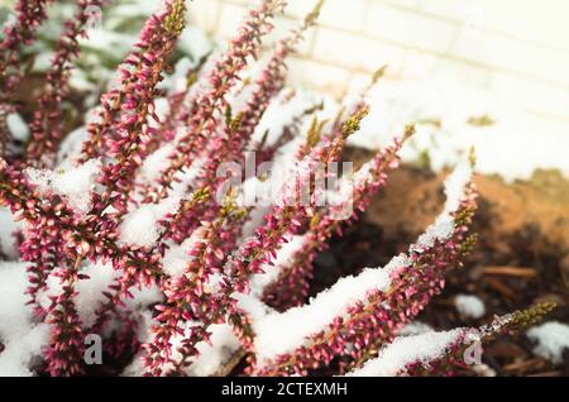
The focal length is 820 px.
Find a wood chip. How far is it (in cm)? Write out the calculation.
Pixel: (511, 272)
Edges: (483, 269), (536, 273)
Span in the image = √((536 - 483)² + (273 - 269)²) = 53 px
Real span ≈ 3.8 cm
Depth = focal length × real span / span in the image = 820 × 3.8 / 53 = 58.8 cm
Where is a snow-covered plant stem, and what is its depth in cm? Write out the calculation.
Pixel: (444, 348)
Edges: (353, 376), (553, 307)
Span in the image = √((553 - 353)² + (376 - 307)²) = 212 px
Real span ≈ 9.3 cm
Depth = focal length × real span / span in the image = 820 × 9.3 / 212 = 36.0 cm
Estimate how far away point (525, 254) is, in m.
0.600
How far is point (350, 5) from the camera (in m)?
0.633
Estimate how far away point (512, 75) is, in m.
0.675
